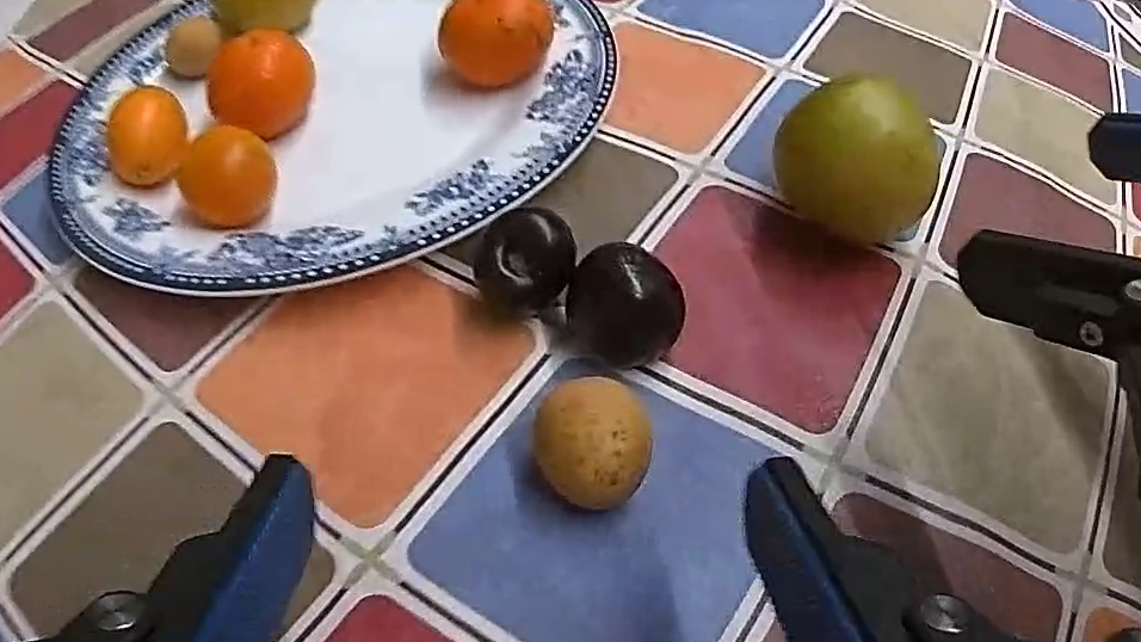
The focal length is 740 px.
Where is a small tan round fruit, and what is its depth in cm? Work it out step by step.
Position in the image: (593, 427)
Edge pixels: (592, 377), (592, 510)
Apparent span = 510 - 377 = 133 px
Physical span ~ 2.8 cm
Distance = focal length * physical span / apparent span = 740 * 2.8 / 133 = 15.6 cm
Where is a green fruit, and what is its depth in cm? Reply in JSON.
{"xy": [858, 159], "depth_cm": 17.9}
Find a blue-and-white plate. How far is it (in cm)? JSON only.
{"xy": [401, 159], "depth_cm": 23.6}
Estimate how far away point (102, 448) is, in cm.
17.1
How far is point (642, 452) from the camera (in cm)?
15.1
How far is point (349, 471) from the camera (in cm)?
16.6
